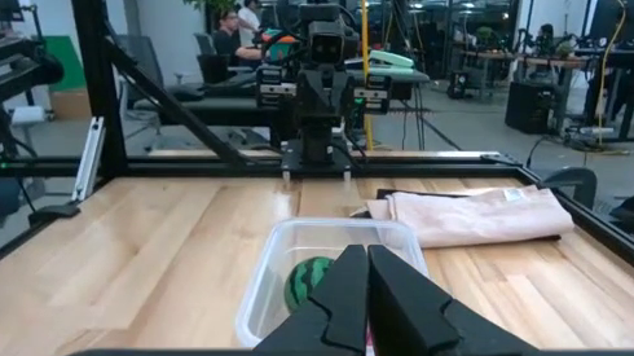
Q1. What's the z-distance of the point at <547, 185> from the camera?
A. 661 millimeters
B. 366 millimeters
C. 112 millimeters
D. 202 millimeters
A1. A. 661 millimeters

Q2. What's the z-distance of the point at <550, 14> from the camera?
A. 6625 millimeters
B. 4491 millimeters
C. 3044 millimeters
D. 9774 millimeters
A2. B. 4491 millimeters

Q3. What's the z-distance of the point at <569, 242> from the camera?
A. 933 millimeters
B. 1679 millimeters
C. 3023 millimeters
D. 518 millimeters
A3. D. 518 millimeters

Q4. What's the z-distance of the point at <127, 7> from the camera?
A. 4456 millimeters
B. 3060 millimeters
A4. A. 4456 millimeters

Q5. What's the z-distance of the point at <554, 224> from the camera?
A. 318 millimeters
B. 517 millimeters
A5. B. 517 millimeters

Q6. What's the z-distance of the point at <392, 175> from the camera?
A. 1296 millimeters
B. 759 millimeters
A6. B. 759 millimeters

